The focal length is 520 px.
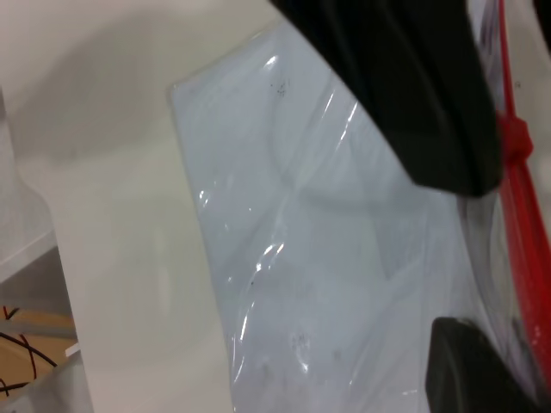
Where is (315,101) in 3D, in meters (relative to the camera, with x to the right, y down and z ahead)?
(0.027, -0.066, 0.318)

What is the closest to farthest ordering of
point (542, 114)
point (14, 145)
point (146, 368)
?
point (542, 114) < point (146, 368) < point (14, 145)

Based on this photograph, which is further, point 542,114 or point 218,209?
point 218,209

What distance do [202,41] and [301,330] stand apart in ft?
0.722

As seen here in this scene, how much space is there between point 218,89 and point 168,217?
9.4 centimetres

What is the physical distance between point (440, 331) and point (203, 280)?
22.2cm

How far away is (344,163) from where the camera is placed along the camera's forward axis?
11.66 inches

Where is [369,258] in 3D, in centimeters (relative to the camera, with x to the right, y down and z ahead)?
(5.2, 2.5, 27.4)

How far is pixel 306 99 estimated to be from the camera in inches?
12.64

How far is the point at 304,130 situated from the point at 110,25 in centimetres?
21.8

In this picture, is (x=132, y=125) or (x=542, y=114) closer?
(x=542, y=114)

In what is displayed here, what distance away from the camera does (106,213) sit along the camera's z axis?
378 millimetres

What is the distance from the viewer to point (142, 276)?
347 mm

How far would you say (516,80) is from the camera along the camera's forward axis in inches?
10.41

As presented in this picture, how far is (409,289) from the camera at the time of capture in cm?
25.9

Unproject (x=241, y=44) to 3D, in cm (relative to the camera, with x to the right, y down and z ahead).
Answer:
(-2.0, -11.4, 36.1)

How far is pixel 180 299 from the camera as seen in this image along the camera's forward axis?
1.076ft

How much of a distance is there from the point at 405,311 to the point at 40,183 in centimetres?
30.7

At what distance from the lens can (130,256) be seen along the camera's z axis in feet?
1.170

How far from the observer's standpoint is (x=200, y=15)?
387 millimetres

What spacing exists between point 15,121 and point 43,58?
61mm

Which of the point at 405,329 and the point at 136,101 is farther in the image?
the point at 136,101

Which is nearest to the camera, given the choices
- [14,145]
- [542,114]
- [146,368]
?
[542,114]
